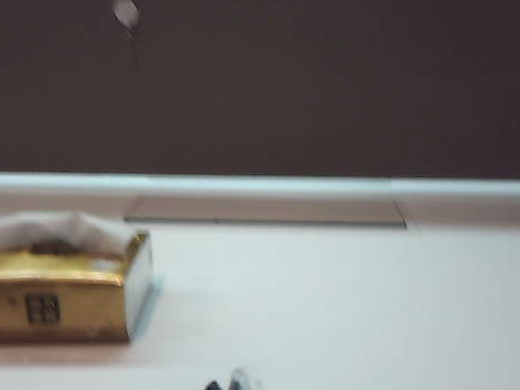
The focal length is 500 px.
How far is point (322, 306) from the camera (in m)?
0.479
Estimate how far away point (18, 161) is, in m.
0.757
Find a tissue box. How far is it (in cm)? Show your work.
Pixel: (24, 296)
Edge pixels: (50, 250), (63, 341)
Apparent size = sqrt((63 - 50)^2 + (341 - 250)^2) = 92 px
Real size ≈ 7.7 cm
Depth = focal length * real size / apparent size = 500 * 7.7 / 92 = 41.8 cm
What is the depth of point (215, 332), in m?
0.439
